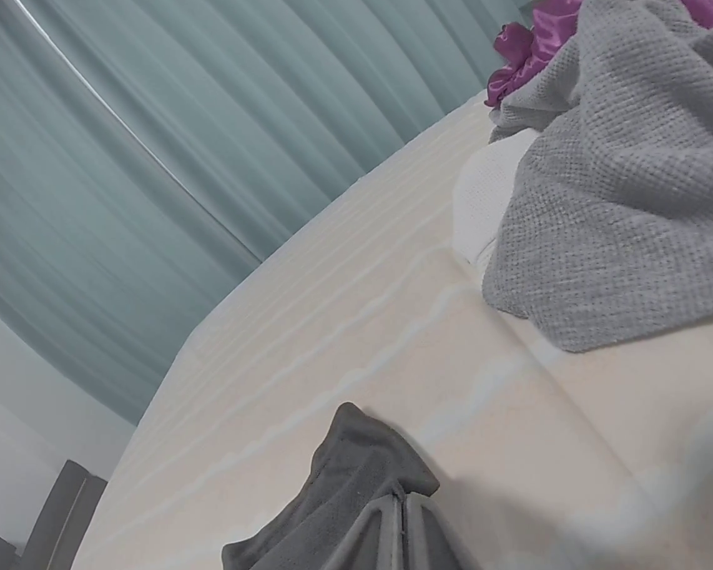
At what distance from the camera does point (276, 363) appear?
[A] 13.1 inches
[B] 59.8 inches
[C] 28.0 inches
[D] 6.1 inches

[A] 13.1 inches

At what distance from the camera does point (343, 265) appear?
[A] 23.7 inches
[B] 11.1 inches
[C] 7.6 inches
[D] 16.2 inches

[D] 16.2 inches

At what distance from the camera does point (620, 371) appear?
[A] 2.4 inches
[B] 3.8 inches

[B] 3.8 inches

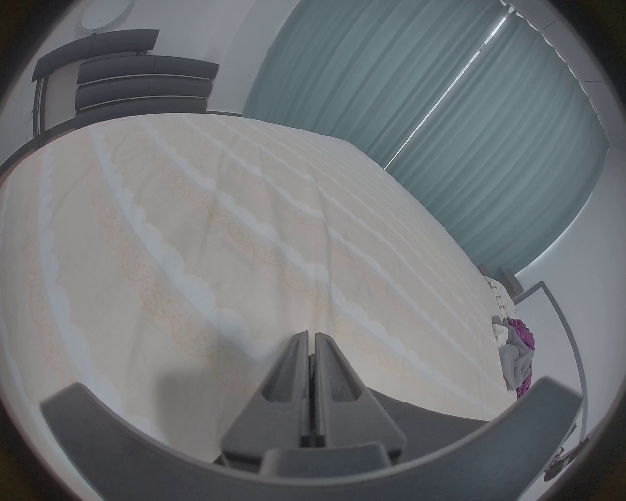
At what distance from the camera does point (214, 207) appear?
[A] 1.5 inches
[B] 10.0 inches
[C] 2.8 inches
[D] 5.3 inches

[D] 5.3 inches

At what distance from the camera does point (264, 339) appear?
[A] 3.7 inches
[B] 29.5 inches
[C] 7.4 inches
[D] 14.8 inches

[A] 3.7 inches

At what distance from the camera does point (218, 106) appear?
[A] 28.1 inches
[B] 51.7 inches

[B] 51.7 inches

